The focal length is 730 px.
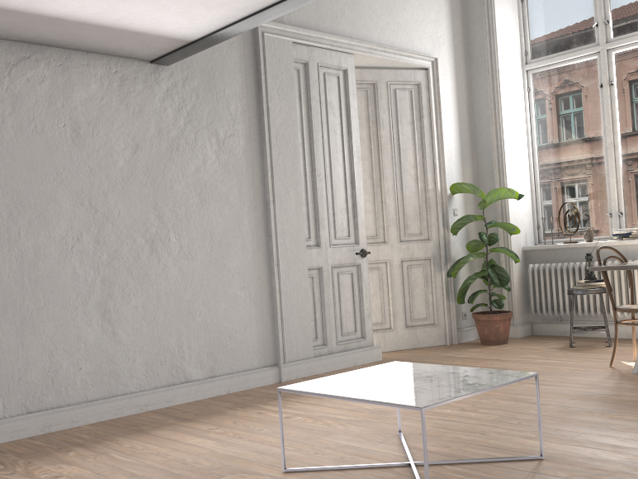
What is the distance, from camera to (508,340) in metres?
7.50

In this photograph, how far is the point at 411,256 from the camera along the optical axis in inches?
290

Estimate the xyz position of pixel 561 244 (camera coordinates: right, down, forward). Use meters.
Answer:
(2.48, 0.05, 7.58)

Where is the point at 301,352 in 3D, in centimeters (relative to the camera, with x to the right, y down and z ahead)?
(-14, 94, 606)

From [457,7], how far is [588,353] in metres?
3.90

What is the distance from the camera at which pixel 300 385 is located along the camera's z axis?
342cm

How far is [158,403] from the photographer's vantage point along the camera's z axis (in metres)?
5.06

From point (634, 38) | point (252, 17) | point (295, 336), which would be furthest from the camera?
point (634, 38)

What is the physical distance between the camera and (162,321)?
16.9 feet

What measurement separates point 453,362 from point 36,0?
4.31 meters

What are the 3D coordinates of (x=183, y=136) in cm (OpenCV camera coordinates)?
(-100, -76, 538)

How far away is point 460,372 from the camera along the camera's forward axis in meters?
3.52

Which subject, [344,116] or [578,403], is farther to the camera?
[344,116]

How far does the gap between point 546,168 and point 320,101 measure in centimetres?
290

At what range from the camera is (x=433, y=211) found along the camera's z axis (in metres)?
7.47

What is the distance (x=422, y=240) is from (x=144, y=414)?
3568 millimetres

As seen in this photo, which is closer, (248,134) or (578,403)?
(578,403)

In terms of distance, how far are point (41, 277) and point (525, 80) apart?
18.5 feet

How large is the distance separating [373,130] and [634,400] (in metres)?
3.76

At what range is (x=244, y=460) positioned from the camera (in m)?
3.63

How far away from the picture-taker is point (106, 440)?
4.21 m

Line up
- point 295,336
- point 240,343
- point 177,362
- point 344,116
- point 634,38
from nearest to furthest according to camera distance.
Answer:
point 177,362, point 240,343, point 295,336, point 344,116, point 634,38

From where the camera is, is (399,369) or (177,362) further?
(177,362)
